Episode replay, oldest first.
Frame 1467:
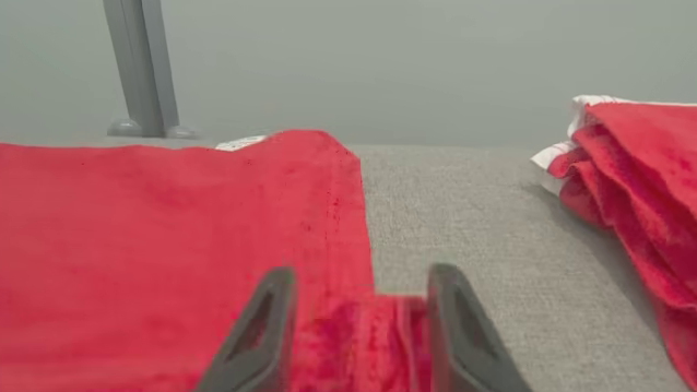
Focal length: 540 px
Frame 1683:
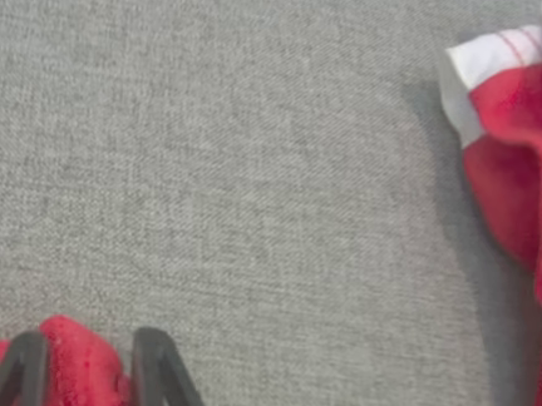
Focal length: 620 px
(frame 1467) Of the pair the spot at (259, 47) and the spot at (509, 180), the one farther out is the spot at (259, 47).
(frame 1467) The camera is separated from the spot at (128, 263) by nineteen centimetres.
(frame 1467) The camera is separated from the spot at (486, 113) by fifty-eight centimetres.
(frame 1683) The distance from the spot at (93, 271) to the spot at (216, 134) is four centimetres.
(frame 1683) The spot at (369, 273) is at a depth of fourteen centimetres.
